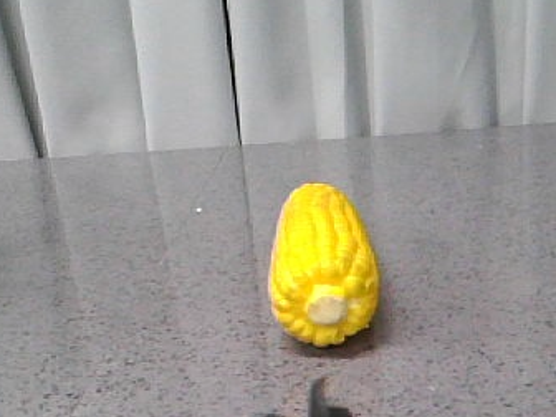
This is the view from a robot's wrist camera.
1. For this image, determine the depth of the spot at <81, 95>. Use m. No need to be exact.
around 0.79 m
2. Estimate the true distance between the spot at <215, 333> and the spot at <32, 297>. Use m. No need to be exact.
around 0.13 m
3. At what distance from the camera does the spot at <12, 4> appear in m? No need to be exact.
around 0.77 m
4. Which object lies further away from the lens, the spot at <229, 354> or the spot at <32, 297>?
the spot at <32, 297>
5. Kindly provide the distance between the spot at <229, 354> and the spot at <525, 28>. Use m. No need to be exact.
around 0.49 m
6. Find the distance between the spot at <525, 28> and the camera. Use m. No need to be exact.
around 0.74 m
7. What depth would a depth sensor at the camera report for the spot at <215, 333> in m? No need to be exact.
around 0.40 m
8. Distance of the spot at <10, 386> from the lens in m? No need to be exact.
around 0.37 m
